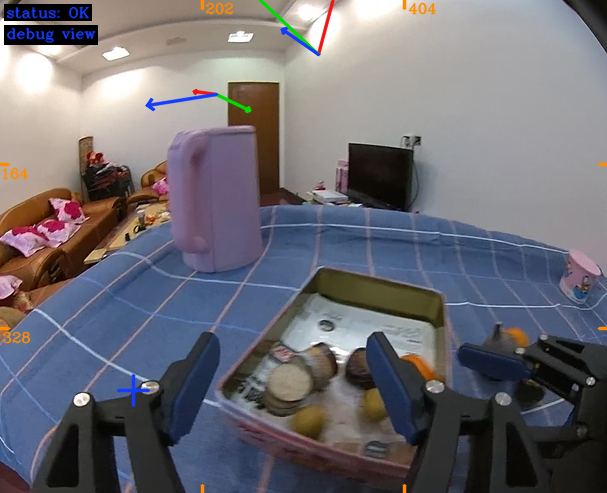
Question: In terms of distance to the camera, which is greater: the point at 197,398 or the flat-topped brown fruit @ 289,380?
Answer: The flat-topped brown fruit @ 289,380

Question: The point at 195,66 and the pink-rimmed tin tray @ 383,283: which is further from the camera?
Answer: The point at 195,66

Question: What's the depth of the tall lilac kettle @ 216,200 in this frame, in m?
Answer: 0.336 metres

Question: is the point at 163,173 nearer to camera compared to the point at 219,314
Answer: No

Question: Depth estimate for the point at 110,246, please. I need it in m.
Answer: 1.317 metres

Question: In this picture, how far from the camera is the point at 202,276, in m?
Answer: 0.359 metres

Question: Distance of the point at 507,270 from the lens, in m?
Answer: 0.390 metres

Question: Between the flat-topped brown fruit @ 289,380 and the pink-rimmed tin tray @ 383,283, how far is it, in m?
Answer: 0.159 metres

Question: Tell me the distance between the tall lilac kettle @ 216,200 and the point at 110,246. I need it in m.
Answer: 1.497 metres

